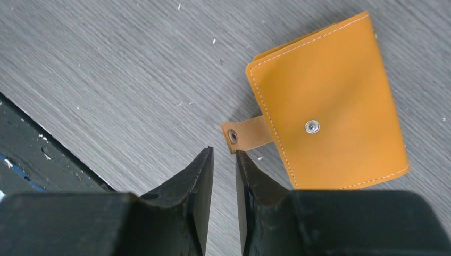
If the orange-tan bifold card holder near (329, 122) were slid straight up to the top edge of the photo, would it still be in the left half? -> No.
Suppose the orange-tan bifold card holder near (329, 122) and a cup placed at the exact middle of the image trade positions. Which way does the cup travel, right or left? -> Right.
